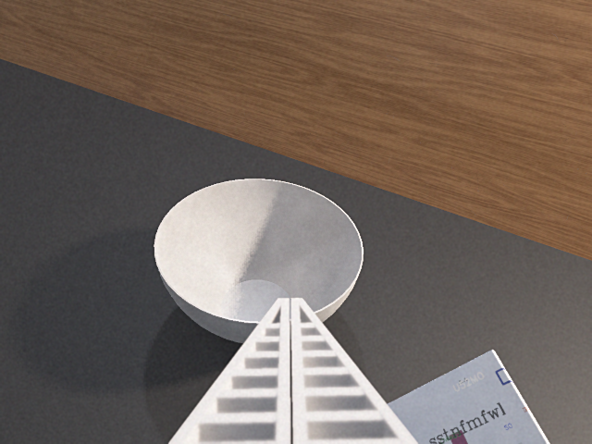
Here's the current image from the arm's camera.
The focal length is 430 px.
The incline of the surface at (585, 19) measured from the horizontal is 90°.
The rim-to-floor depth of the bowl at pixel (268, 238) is 9.4 centimeters.
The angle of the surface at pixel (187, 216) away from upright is 14°.
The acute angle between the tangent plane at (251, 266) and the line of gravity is 44°.
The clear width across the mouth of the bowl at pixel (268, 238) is 17.5 centimeters.
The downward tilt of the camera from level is 40°.
